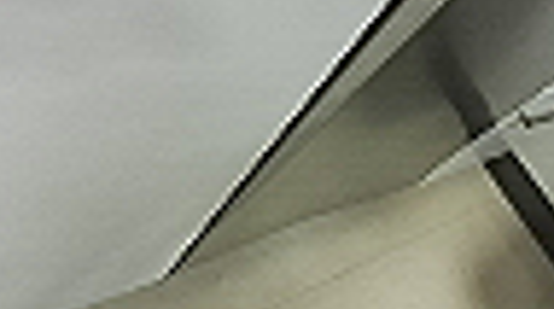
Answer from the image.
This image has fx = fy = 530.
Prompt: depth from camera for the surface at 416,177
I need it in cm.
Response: 113.1 centimeters.

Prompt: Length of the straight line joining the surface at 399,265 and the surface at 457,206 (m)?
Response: 0.326 meters.

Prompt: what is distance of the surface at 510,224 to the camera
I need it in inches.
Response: 58.5 inches.

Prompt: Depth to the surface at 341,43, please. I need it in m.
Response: 0.440 meters.

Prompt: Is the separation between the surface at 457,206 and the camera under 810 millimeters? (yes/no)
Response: No.

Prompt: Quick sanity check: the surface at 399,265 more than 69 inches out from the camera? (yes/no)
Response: No.

